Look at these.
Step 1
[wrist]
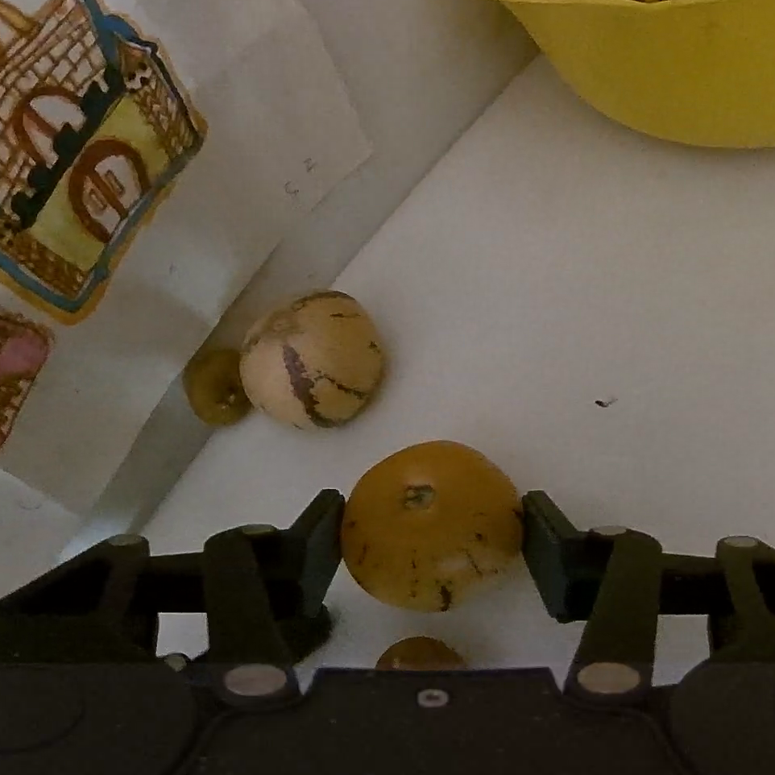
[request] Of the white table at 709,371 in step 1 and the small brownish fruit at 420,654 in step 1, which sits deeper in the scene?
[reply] the white table
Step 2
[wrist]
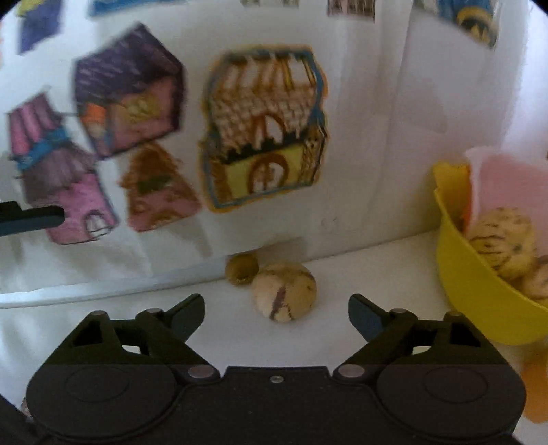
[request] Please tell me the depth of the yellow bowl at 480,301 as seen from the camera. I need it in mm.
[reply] 144 mm
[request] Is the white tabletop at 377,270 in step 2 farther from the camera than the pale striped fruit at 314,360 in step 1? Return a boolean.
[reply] true
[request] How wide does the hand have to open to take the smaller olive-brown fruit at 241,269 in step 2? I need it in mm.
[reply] 30 mm
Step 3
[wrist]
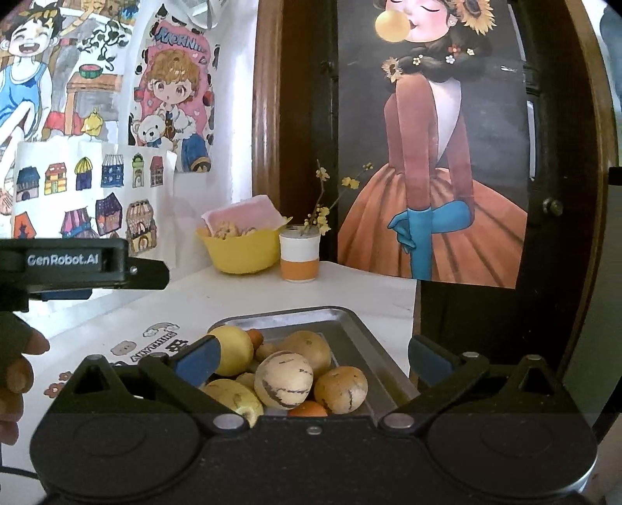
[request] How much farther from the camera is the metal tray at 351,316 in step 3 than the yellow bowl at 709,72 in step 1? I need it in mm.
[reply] 247 mm
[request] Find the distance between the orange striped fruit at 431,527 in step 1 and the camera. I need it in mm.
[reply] 124 mm
